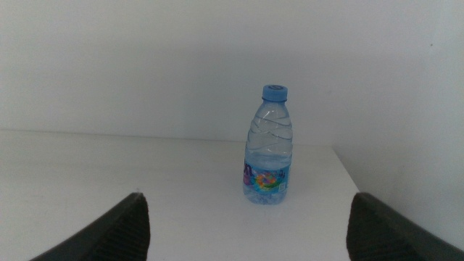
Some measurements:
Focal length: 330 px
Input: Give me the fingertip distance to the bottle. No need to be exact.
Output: 32 centimetres.
